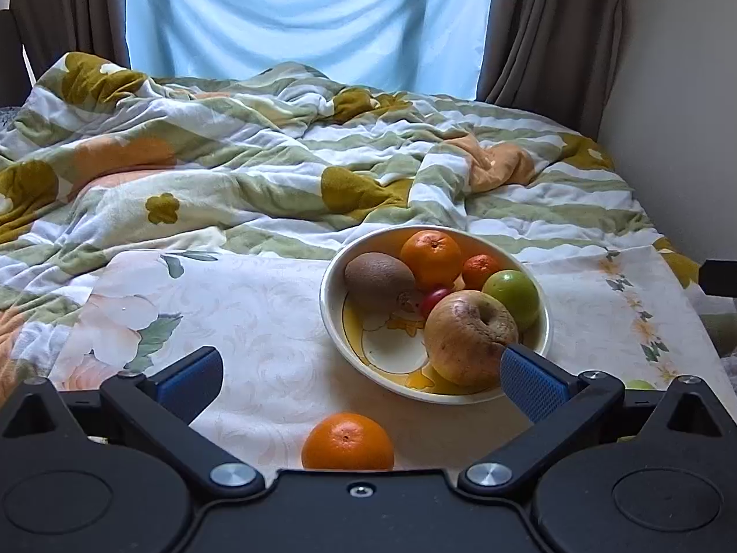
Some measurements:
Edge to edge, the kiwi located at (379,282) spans 0.058 m.
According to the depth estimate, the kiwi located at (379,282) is 0.350 m from the camera.
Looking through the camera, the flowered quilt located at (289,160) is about 0.843 m away.
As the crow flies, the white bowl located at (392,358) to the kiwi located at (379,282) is 0.062 m.
